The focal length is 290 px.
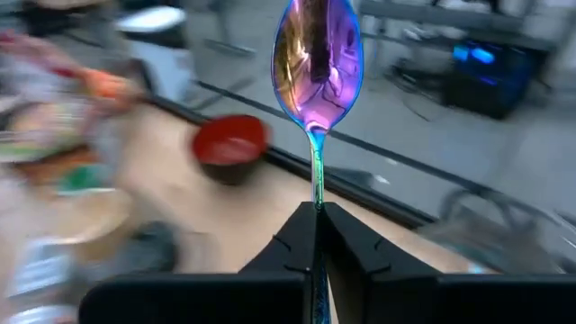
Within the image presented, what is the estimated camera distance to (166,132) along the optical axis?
21.03 inches

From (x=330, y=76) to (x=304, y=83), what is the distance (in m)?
0.010

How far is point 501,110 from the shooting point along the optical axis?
1881mm

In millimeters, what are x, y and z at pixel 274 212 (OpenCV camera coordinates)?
(-19, 65, 380)

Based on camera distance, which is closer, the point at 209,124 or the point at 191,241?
the point at 191,241

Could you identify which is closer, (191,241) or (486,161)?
(191,241)

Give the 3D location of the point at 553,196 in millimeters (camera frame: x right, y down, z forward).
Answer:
(1352, 170, 1461)

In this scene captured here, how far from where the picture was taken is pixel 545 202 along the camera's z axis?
1437 mm

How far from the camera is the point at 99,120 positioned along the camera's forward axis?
0.422 m

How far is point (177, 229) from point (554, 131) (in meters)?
2.378

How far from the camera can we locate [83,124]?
1.319 feet

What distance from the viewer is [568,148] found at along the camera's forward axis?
1.707m

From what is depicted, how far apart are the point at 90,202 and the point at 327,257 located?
251 millimetres

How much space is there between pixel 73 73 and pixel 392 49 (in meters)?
2.481

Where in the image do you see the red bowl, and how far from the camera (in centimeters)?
(229, 143), 43.4 centimeters

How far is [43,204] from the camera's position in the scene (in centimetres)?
41.3

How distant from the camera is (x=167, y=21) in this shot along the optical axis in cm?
193.4

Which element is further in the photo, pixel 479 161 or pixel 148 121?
pixel 479 161

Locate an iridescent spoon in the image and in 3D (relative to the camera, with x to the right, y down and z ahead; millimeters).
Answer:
[317,62], at (10, -38, 108)
